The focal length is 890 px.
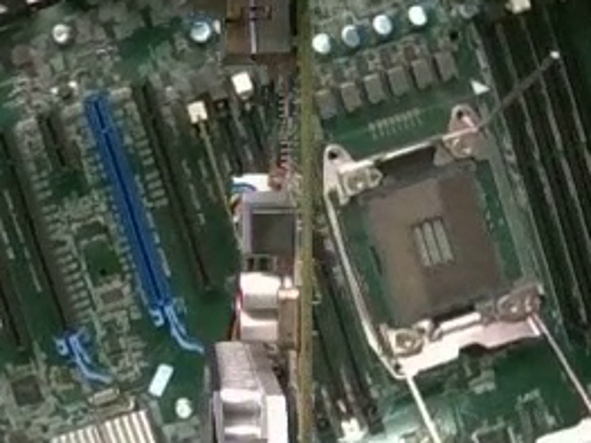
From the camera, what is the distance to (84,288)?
36.7 cm

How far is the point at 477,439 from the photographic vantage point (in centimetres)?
39.0

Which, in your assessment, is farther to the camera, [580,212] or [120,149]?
[580,212]

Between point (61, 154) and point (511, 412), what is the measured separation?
0.220 meters

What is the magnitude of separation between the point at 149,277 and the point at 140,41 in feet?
0.323

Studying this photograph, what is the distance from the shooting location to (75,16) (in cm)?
36.2

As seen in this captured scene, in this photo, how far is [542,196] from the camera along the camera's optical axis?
38.4 centimetres

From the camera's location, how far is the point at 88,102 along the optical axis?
0.357 meters

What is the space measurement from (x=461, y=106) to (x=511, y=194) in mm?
43

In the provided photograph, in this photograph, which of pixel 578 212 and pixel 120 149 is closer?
pixel 120 149

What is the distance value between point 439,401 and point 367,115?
126mm

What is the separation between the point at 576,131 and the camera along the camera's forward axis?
1.261 feet

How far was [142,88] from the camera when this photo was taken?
35.8cm

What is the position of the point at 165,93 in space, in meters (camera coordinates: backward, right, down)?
(-0.366, -0.055, -0.053)

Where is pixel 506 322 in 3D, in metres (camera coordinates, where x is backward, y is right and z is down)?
(-0.380, 0.087, 0.042)

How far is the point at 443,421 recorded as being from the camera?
38.7 cm

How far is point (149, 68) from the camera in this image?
1.201ft

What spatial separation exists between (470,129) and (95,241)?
16.4 cm

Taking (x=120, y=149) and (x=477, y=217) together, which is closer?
(x=120, y=149)

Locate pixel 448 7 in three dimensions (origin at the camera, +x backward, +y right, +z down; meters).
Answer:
(-0.378, 0.063, -0.089)

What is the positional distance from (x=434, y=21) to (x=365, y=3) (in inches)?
1.19
